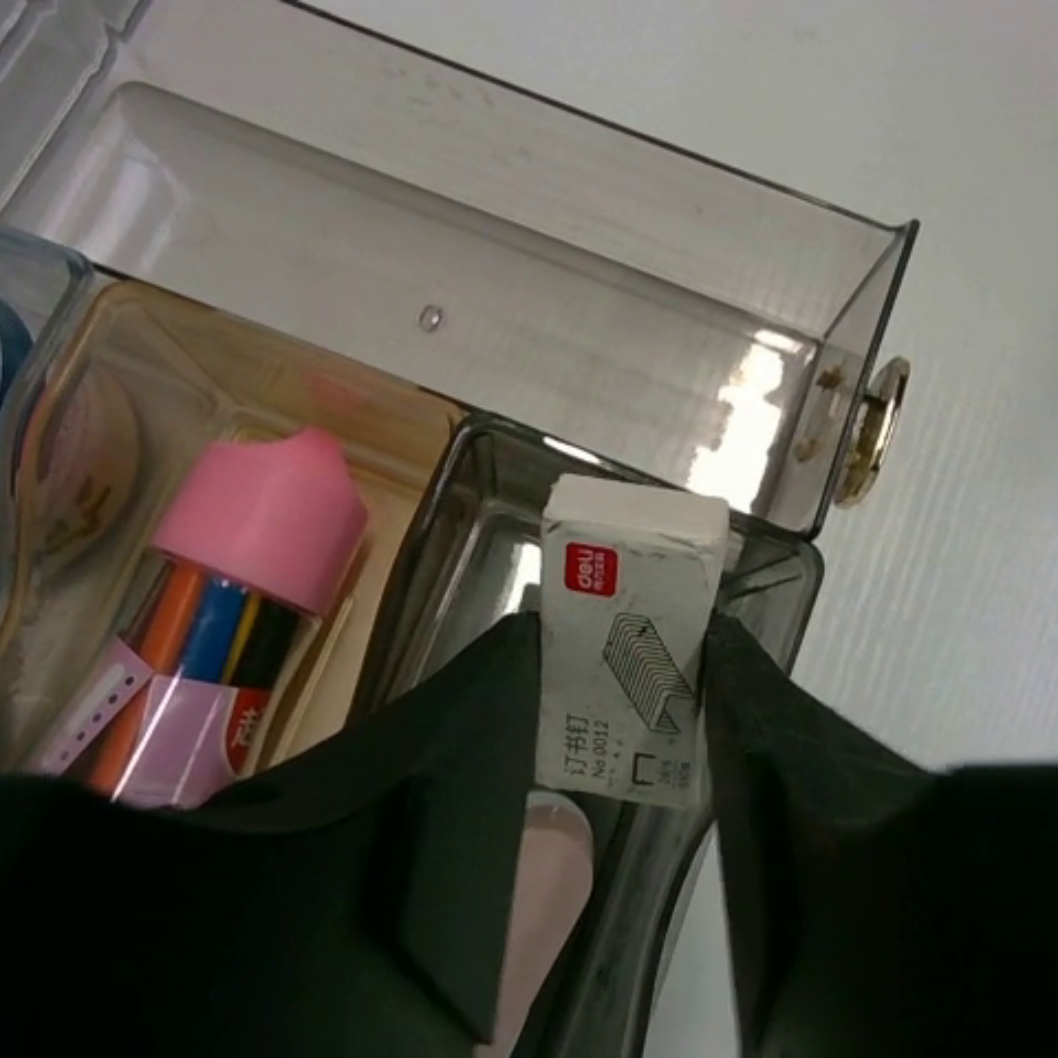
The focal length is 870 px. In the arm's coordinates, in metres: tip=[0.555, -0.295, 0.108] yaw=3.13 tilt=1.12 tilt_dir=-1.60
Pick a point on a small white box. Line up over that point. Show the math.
Small white box: pixel (633, 552)
Where the gripper would land: (615, 637)
Error right in the picture: about 0.003 m
Error up in the picture: about 0.010 m
Picture right, in the arm's axes = (cos(yaw), sin(yaw)) = (cos(3.13), sin(3.13)) = (-1.000, 0.012)
Picture up, in the arm's axes = (-sin(yaw), cos(yaw)) = (-0.012, -1.000)
Move = error right * picture right + error up * picture up = 0.003 * (-1.000, 0.012) + 0.010 * (-0.012, -1.000) = (-0.003, -0.010) m
Goal = tip + move = (0.555, -0.295) + (-0.003, -0.010) = (0.552, -0.305) m
Length of the move = sqrt((-0.003)^2 + (-0.010)^2) = 0.010 m
Lined up before the move (within 0.02 m)? 0.010 < 0.02, so yes
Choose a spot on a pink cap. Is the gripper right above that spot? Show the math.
Pink cap: pixel (272, 516)
Where the gripper would land: (615, 637)
Error right in the picture: about -0.075 m
Error up in the picture: about 0.032 m
Picture right, in the arm's axes = (cos(yaw), sin(yaw)) = (cos(3.13), sin(3.13)) = (-1.000, 0.012)
Picture up, in the arm's axes = (-sin(yaw), cos(yaw)) = (-0.012, -1.000)
Move = error right * picture right + error up * picture up = -0.075 * (-1.000, 0.012) + 0.032 * (-0.012, -1.000) = (0.075, -0.033) m
Goal = tip + move = (0.555, -0.295) + (0.075, -0.033) = (0.630, -0.328) m
Length of the move = sqrt(0.075^2 + (-0.033)^2) = 0.082 m
Lined up (within 0.02 m)? 0.082 >= 0.02, so no
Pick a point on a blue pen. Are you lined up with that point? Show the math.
Blue pen: pixel (221, 600)
Where the gripper would land: (615, 637)
Error right in the picture: about -0.085 m
Error up in the picture: about 0.014 m
Picture right, in the arm's axes = (cos(yaw), sin(yaw)) = (cos(3.13), sin(3.13)) = (-1.000, 0.012)
Picture up, in the arm's axes = (-sin(yaw), cos(yaw)) = (-0.012, -1.000)
Move = error right * picture right + error up * picture up = -0.085 * (-1.000, 0.012) + 0.014 * (-0.012, -1.000) = (0.085, -0.015) m
Goal = tip + move = (0.555, -0.295) + (0.085, -0.015) = (0.640, -0.310) m
Length of the move = sqrt(0.085^2 + (-0.015)^2) = 0.086 m
Lined up (within 0.02 m)? 0.086 >= 0.02, so no
